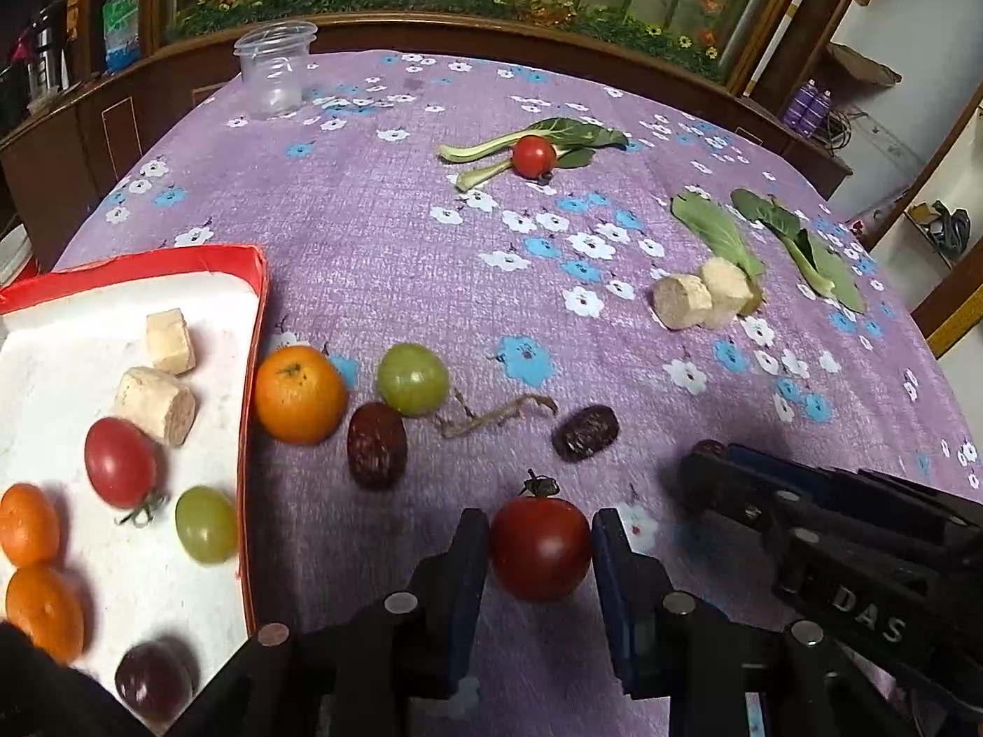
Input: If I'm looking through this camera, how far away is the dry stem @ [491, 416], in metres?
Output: That's 0.17 m.
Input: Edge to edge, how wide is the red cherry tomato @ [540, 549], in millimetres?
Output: It's about 32 mm across.
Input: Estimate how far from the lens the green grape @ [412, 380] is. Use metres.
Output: I'd estimate 0.15 m.
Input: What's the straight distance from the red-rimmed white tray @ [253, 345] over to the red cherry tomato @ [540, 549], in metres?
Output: 0.12 m or so.
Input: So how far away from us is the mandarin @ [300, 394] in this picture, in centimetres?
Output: It's 13 cm away.
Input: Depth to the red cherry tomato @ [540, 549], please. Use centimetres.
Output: Its depth is about 11 cm.
